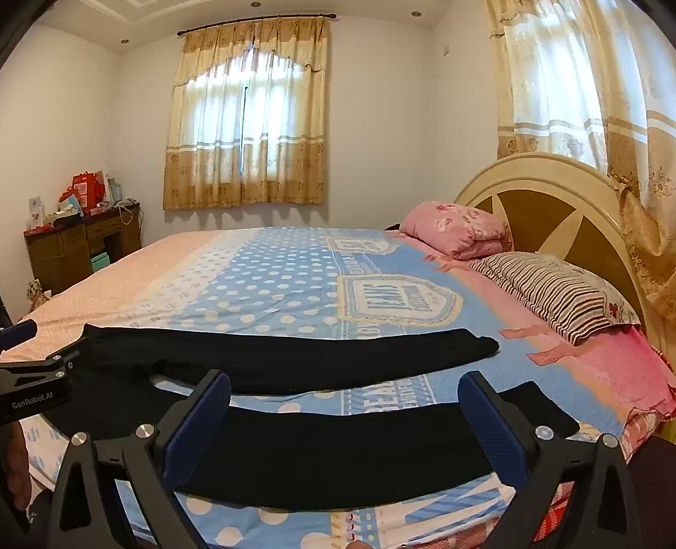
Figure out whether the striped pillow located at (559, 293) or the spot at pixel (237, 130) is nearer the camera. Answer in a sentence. Weighing the spot at pixel (237, 130) against the striped pillow located at (559, 293) for camera distance, the nearer is the striped pillow located at (559, 293).
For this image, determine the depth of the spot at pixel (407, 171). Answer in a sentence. The distance between the lens and the spot at pixel (407, 171) is 234.6 centimeters.
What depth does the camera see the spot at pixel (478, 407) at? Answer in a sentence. The camera sees the spot at pixel (478, 407) at a depth of 8.4 centimeters.
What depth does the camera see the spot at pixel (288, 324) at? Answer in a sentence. The spot at pixel (288, 324) sits 54.8 centimeters from the camera.
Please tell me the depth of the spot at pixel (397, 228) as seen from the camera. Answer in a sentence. The distance between the lens and the spot at pixel (397, 228) is 204.5 centimeters.
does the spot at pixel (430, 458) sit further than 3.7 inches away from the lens Yep
